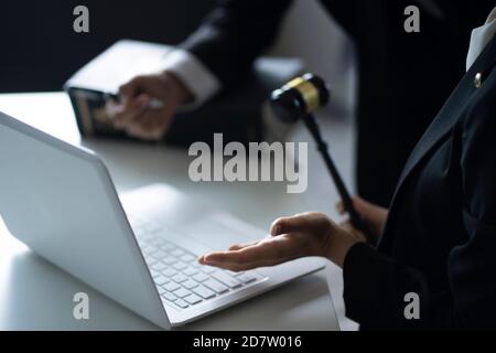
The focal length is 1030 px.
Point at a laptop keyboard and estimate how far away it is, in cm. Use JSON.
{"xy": [184, 270], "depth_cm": 129.3}
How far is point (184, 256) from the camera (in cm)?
132.6
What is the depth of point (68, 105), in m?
1.65
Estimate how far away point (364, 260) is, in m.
1.24
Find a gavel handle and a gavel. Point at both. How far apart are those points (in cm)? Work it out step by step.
Gavel handle: pixel (335, 175), depth ≈ 145.3 cm
Gavel: pixel (303, 110), depth ≈ 140.0 cm
Gap in the image plane ≈ 10.0 cm
Depth gap = 145.3 − 140.0 = 5.3 cm
Straight-line distance = √(gap in the image plane² + depth gap²) = √(10.0² + 5.3²) = 11.3 cm
